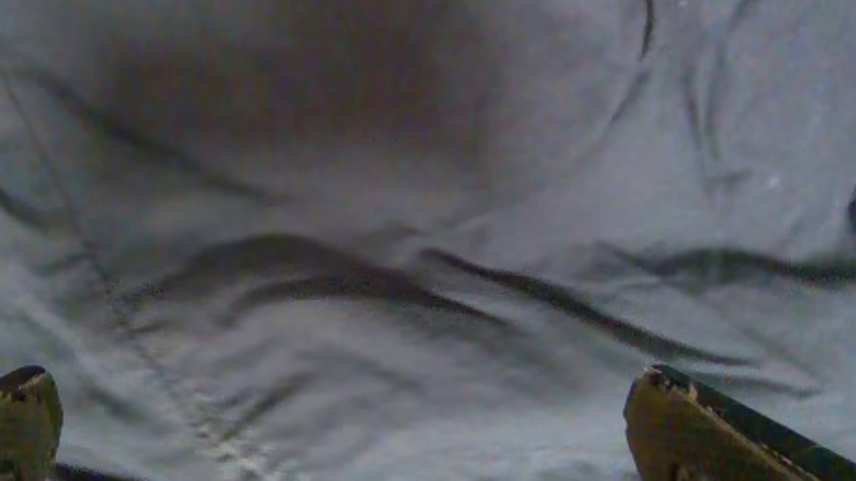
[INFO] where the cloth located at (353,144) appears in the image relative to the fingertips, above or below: above
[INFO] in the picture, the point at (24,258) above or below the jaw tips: above
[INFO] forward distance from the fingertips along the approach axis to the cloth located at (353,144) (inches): 4.2
